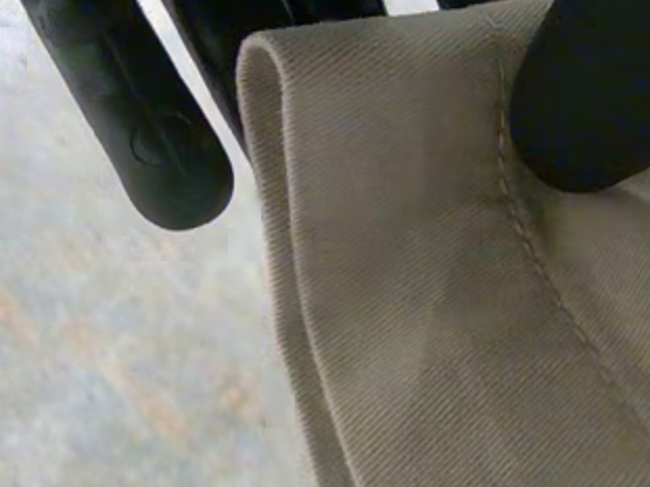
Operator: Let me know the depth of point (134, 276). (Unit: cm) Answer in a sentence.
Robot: It's roughly 70.3 centimeters from the lens.
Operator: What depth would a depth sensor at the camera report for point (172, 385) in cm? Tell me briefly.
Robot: About 68.8 centimeters.
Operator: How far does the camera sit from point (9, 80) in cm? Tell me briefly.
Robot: About 73.3 centimeters from the camera.
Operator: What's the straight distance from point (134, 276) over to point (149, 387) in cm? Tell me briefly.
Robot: Around 9.2 centimeters, point to point.
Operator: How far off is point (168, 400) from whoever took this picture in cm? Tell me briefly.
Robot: Estimated at 68.7 centimeters.
